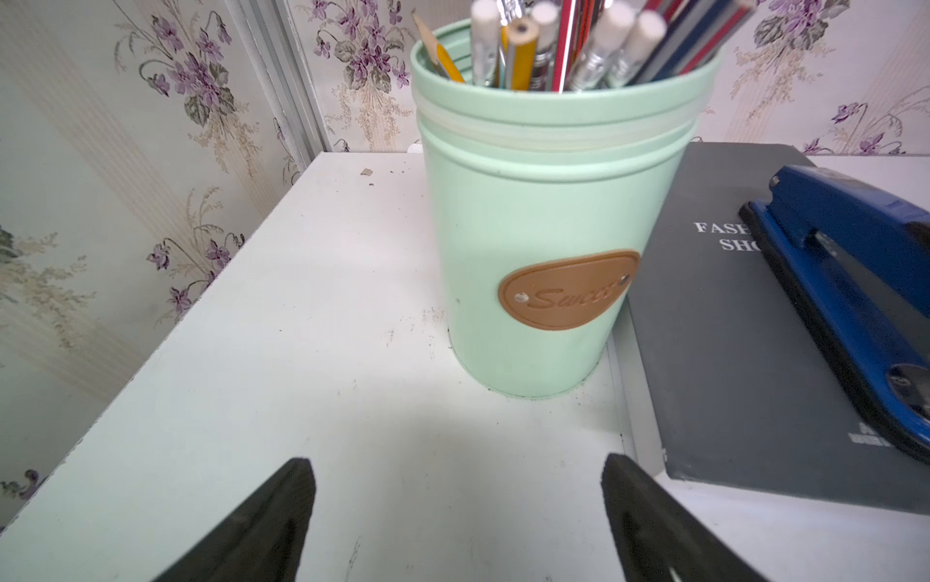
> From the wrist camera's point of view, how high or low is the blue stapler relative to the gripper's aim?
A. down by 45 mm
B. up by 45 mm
B. up by 45 mm
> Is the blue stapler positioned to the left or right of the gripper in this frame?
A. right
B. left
A. right
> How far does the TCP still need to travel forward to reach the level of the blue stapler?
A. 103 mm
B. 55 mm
A. 103 mm
